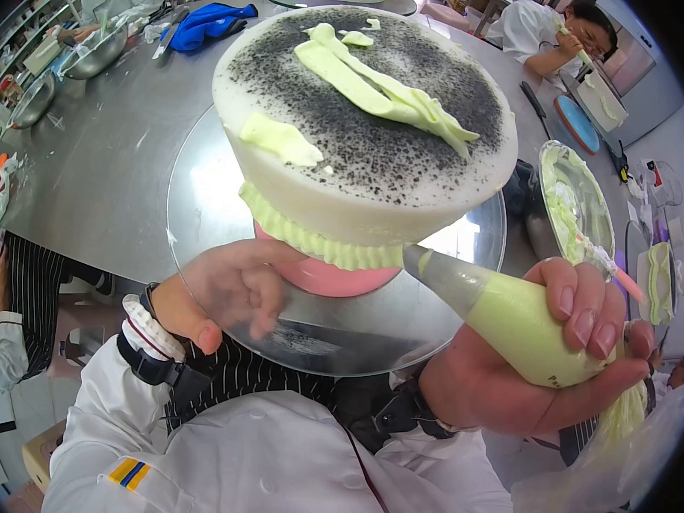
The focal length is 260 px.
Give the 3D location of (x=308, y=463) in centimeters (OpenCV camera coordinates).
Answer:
(-2.8, 20.4, 19.8)

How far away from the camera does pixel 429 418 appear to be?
0.17 meters

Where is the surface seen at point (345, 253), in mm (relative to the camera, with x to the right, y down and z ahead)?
(2, -1, 127)

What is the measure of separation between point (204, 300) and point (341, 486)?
8.14 inches

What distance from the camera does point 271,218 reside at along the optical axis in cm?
12.0

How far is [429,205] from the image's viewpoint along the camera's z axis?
8.1cm

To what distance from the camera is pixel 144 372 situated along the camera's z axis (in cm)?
19.0

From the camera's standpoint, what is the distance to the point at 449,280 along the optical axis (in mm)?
109

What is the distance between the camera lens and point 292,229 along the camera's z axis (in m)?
0.12

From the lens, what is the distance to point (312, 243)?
0.409ft

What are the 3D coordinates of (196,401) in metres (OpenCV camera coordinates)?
(-0.267, 0.272, 0.382)

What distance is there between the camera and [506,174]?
91 millimetres

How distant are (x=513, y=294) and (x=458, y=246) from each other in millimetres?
226

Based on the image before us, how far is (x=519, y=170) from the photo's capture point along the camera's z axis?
325 millimetres
